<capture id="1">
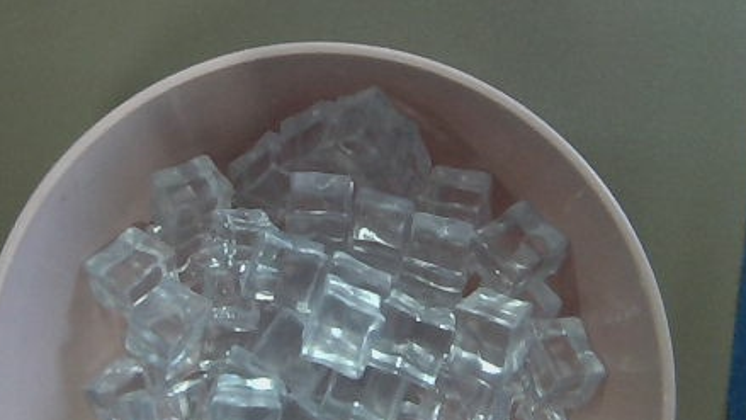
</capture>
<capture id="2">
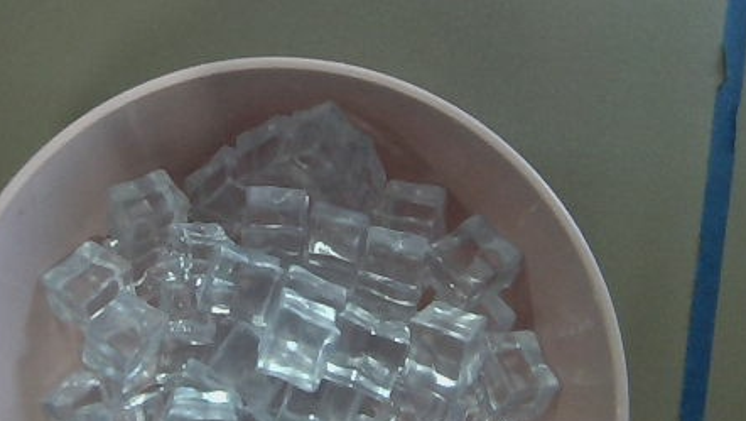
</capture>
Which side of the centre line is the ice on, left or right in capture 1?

Left.

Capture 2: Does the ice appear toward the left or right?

Left.

